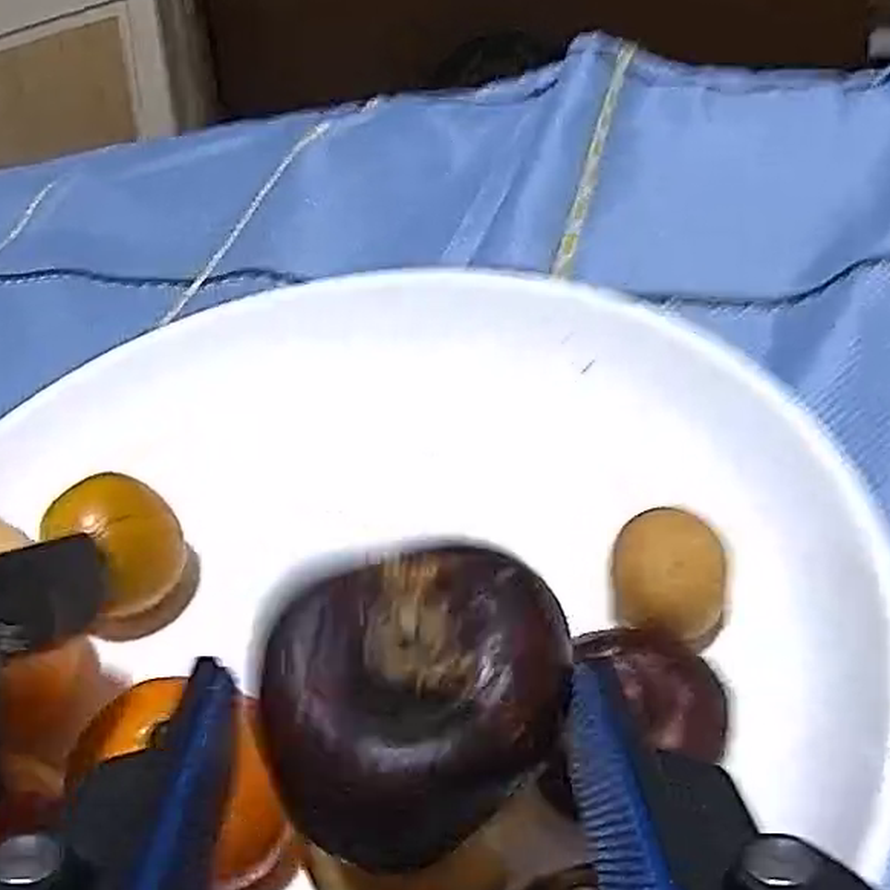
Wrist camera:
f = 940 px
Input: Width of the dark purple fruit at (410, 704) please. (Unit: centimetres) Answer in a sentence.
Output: It's about 4.1 centimeters across.
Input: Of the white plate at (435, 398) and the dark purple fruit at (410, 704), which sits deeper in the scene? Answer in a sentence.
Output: The white plate lies farther out.
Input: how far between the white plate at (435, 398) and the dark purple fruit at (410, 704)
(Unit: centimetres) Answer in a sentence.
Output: My estimate is 16.0 centimeters.
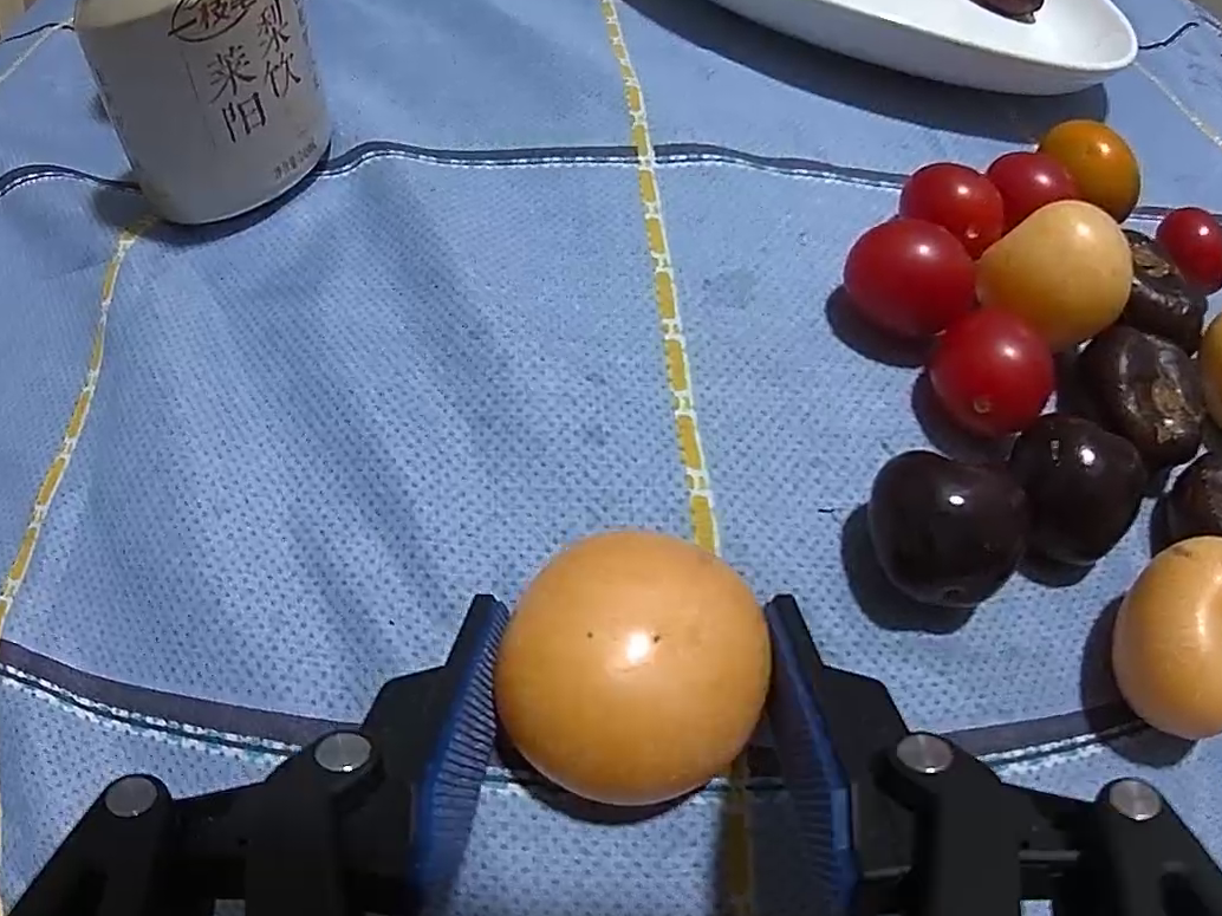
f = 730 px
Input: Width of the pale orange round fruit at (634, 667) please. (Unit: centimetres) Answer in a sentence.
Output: It's about 4.0 centimeters across.
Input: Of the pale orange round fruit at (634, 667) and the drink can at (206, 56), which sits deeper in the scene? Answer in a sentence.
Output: The drink can lies farther out.
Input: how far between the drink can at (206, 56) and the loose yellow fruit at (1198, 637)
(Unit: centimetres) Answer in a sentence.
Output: My estimate is 25.2 centimeters.
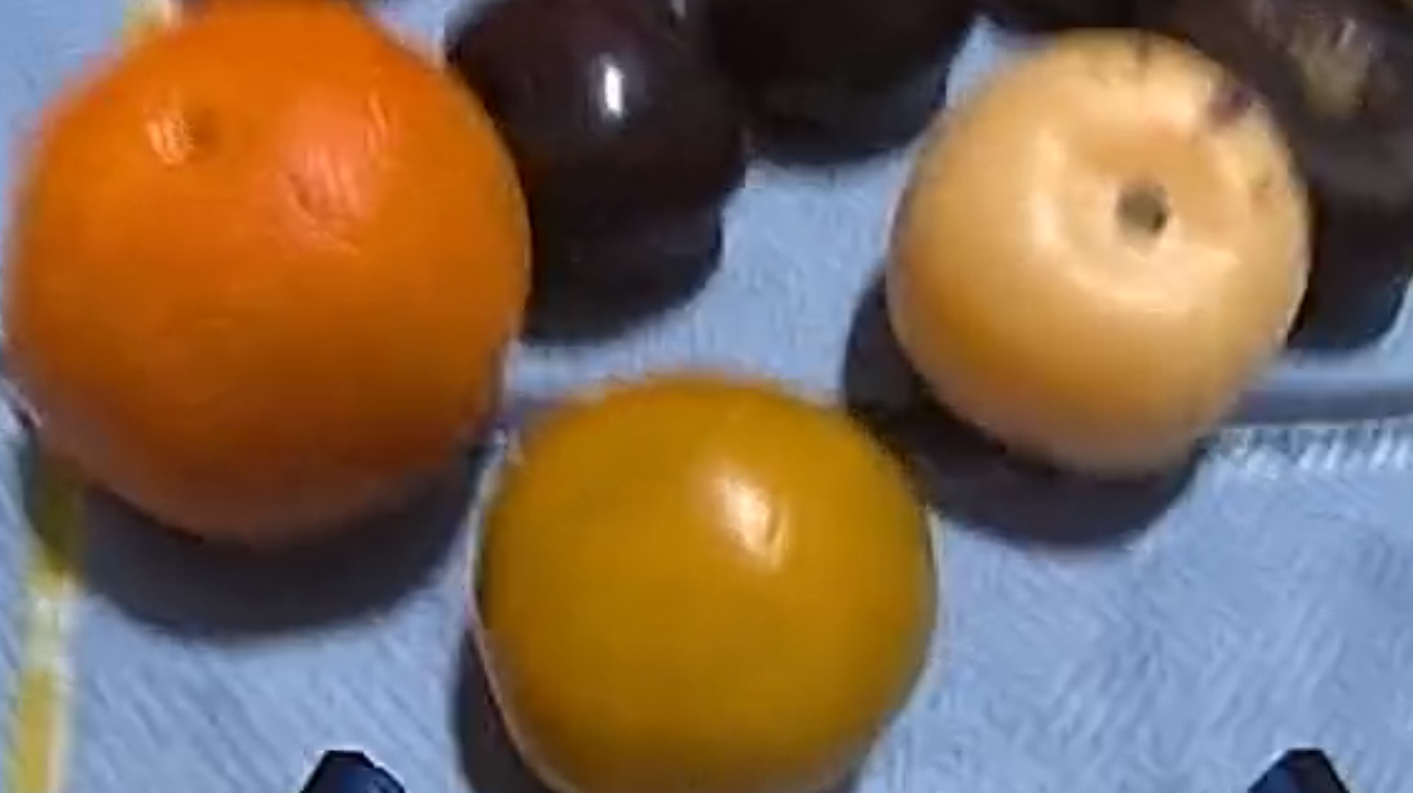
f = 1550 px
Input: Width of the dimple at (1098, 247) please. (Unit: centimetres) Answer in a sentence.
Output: It's about 3.7 centimeters across.
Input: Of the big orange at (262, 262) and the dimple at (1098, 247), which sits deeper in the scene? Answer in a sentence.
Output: The dimple lies farther out.
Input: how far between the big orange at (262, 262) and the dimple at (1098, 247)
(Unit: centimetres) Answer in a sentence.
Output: My estimate is 6.8 centimeters.
